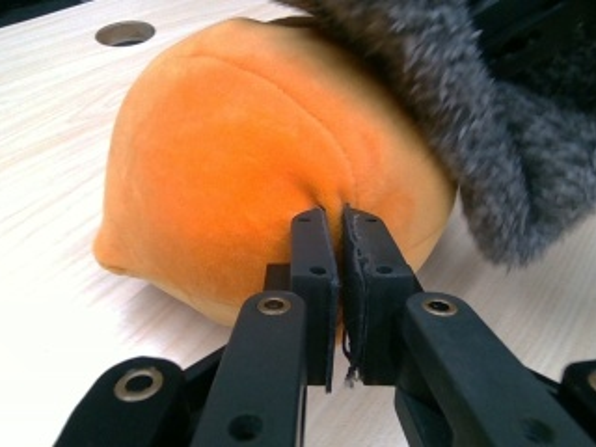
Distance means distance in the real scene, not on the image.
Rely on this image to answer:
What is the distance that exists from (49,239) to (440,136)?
7.36 inches

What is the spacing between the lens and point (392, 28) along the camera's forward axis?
0.356 feet

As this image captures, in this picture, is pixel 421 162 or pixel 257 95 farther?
pixel 421 162

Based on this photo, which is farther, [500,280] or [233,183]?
[500,280]

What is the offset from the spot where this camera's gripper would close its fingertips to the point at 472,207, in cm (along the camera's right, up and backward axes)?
(4.6, 1.3, -1.7)

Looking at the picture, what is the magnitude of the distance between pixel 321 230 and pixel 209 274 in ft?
0.115

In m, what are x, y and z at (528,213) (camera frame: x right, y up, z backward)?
(0.078, 0.003, -0.136)

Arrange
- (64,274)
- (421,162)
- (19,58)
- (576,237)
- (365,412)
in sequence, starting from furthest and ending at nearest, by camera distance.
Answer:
(19,58)
(576,237)
(64,274)
(365,412)
(421,162)

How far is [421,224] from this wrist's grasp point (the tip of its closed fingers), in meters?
0.028

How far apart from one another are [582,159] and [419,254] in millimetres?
59

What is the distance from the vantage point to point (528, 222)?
138mm

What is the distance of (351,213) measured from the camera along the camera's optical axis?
9.7 centimetres

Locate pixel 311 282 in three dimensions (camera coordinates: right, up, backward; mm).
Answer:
(3, -11, -75)

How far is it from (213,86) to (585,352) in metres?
0.183

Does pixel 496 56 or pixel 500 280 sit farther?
pixel 500 280

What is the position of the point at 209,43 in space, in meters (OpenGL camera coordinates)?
(-0.021, 0.043, -0.097)

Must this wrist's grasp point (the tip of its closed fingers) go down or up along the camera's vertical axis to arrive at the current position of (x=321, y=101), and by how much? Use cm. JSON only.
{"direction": "up", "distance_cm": 3.6}

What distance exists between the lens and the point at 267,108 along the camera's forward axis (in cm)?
9.4

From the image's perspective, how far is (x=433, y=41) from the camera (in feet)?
0.357

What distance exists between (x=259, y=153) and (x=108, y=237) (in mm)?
80

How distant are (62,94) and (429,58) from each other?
0.272m

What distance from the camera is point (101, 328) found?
6.71 inches

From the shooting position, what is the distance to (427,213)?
11.7 cm

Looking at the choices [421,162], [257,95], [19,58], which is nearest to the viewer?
[257,95]

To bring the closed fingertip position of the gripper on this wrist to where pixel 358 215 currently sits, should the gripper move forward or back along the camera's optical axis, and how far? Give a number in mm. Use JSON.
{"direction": "back", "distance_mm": 18}

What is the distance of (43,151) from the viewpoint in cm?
24.4

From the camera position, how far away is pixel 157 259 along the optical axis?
119 mm
